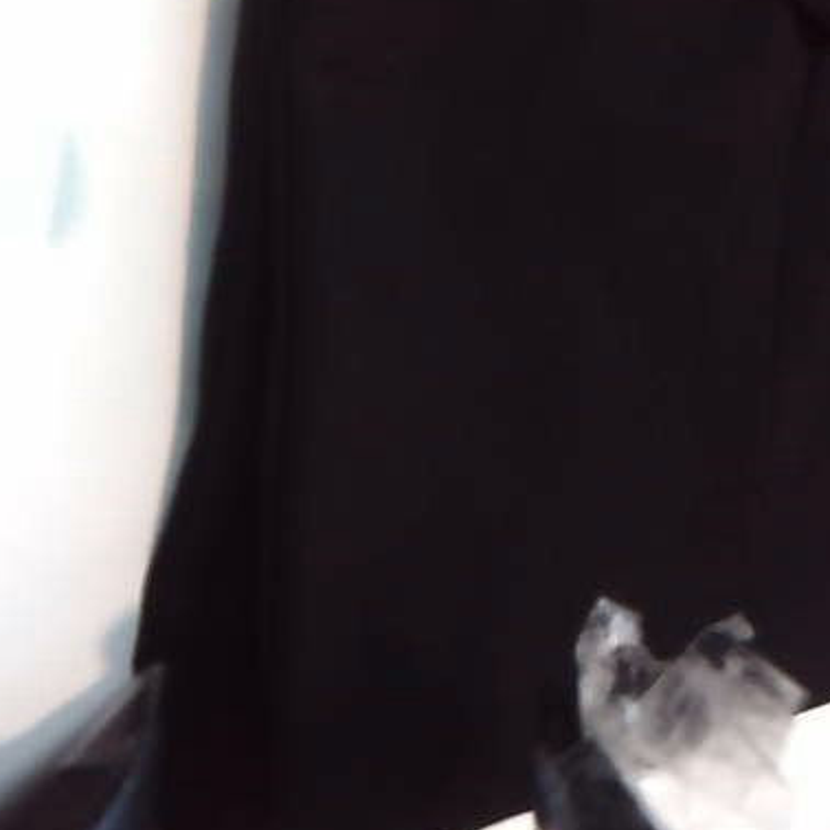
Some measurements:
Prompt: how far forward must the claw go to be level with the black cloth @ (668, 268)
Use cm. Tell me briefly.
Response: Something like 8.3 cm.

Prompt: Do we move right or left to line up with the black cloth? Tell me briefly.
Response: Going by the photo, right.

